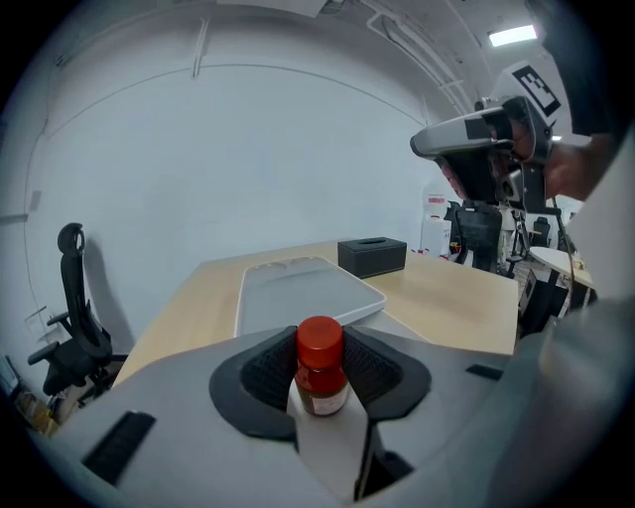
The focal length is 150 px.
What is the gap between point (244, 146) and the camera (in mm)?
731

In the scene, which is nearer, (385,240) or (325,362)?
(325,362)

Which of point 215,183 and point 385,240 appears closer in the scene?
point 385,240

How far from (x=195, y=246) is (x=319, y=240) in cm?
81.5

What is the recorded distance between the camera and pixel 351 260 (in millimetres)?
426

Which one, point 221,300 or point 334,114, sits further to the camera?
point 334,114

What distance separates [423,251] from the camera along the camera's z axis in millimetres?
1592

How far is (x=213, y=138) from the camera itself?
25.17 inches

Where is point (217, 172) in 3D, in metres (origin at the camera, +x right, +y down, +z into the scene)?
(-0.582, -0.470, 0.706)

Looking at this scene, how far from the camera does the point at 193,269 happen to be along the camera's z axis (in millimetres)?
758

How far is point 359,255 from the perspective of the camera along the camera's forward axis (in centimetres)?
40.4

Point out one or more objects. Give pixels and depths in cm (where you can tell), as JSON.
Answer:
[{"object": "red cap", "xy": [319, 340]}, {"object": "bottle", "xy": [319, 382], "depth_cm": 8.8}]

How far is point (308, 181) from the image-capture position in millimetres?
953

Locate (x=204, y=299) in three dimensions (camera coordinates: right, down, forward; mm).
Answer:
(-325, 131, 358)

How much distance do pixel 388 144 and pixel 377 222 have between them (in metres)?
0.798

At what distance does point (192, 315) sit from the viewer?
28.5cm

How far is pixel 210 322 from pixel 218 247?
2.231 ft

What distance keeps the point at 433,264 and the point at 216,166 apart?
1.177 metres
